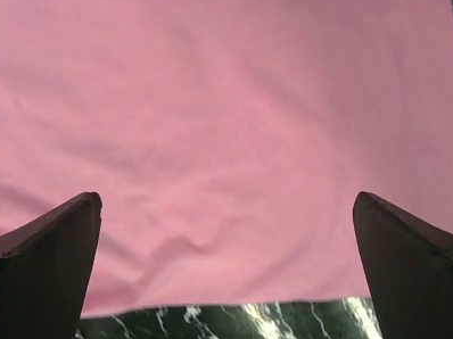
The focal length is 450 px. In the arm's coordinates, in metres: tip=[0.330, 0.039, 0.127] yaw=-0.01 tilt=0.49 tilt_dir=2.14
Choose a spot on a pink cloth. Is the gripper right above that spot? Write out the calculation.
Pink cloth: at (217, 48)
Spot straight below the gripper: (285, 91)
Offset right in the image ≈ -0.037 m
Offset up in the image ≈ 0.023 m
Image right, in the arm's axes = (cos(yaw), sin(yaw)) = (cos(-0.01), sin(-0.01)) = (1.000, -0.010)
Image up, in the arm's axes = (-sin(yaw), cos(yaw)) = (0.010, 1.000)
Move = offset right × image right + offset up × image up = -0.037 × (1.000, -0.010) + 0.023 × (0.010, 1.000) = (-0.037, 0.023) m
Goal = tip + move = (0.330, 0.039) + (-0.037, 0.023) = (0.293, 0.062) m
Length of the move = √((-0.037)² + 0.023²) = 0.044 m
Lined up (within 0.02 m)? 0.044 ≥ 0.02, so no
